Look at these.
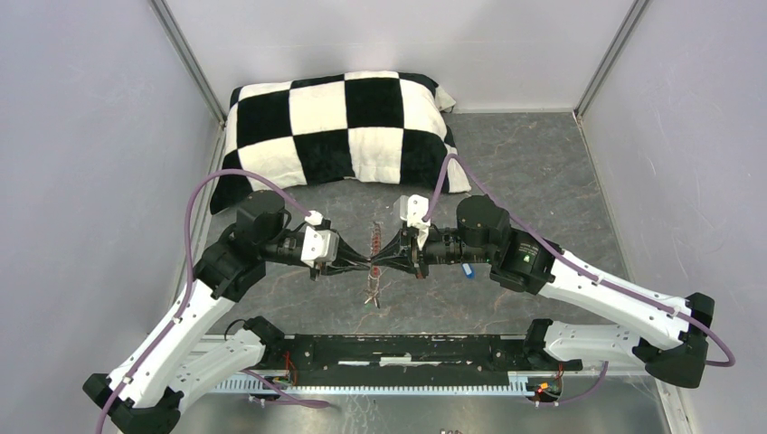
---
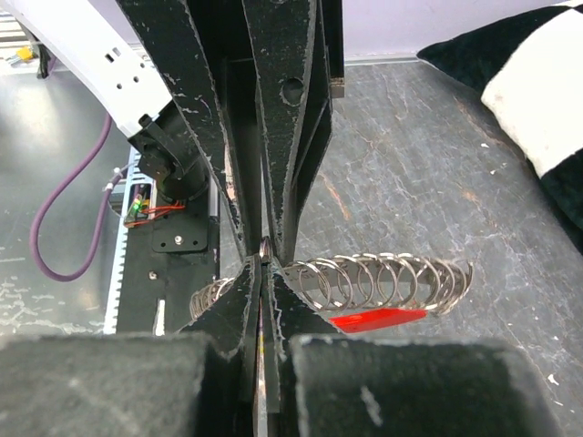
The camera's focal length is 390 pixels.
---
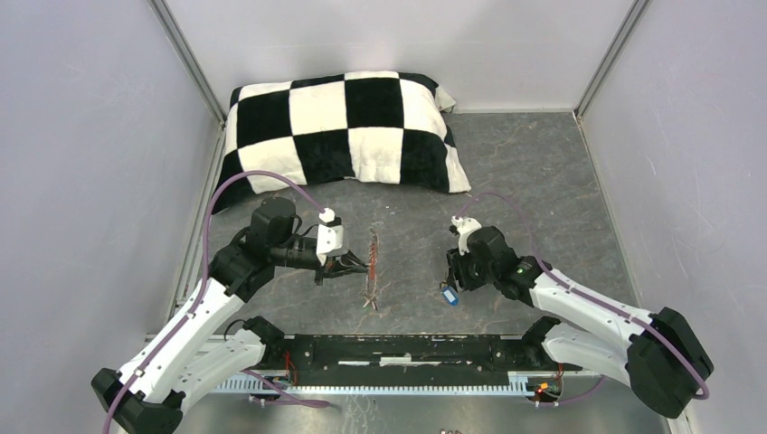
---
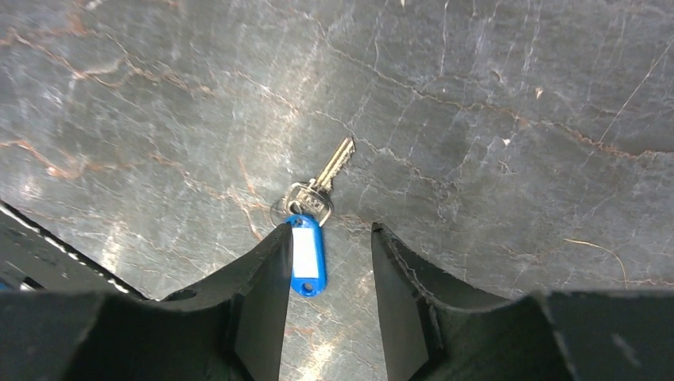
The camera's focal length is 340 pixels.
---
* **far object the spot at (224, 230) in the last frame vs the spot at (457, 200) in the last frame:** the spot at (224, 230) in the last frame
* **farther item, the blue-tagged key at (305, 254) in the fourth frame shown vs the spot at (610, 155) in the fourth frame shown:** the blue-tagged key at (305, 254) in the fourth frame shown
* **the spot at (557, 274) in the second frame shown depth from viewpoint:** 48.7 centimeters
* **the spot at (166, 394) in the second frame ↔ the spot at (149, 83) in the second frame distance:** 40.8 centimeters
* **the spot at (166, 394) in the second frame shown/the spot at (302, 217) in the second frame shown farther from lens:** the spot at (302, 217) in the second frame shown
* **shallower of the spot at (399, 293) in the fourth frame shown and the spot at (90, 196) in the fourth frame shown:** the spot at (399, 293) in the fourth frame shown
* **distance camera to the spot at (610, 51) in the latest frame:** 14.0 centimeters
